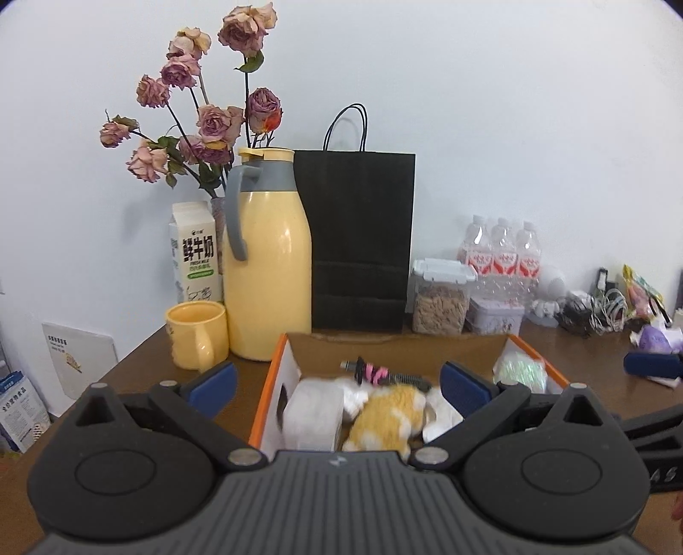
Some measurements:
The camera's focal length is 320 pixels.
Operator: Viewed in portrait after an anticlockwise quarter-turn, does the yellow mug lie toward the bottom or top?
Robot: Bottom
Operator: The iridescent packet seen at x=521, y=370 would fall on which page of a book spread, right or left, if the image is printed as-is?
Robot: Right
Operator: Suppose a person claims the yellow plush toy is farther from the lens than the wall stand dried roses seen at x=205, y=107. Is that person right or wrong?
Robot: Wrong
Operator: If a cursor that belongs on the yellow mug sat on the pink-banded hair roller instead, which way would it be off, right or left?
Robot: Right
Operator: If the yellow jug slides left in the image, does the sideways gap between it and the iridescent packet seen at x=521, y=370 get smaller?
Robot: No
